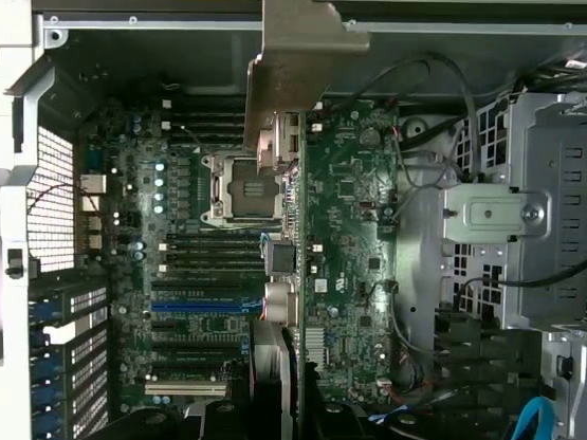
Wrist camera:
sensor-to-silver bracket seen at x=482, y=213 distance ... 0.337 m
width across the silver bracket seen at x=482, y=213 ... 0.048 m
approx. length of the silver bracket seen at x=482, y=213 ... 0.086 m
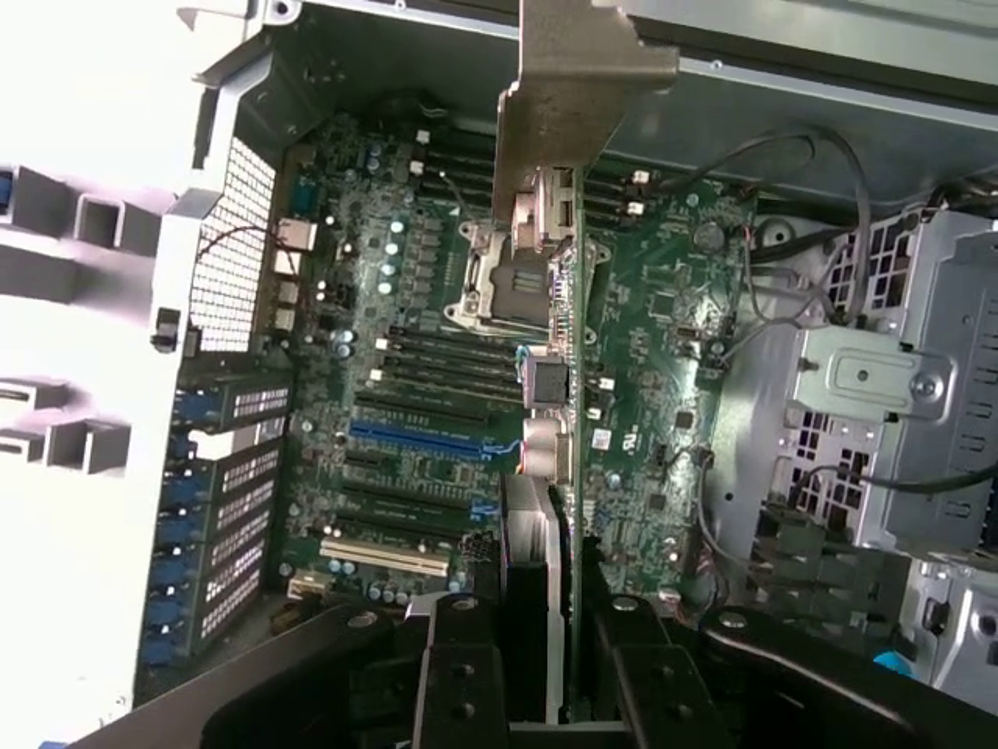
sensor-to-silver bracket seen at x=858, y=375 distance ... 0.339 m
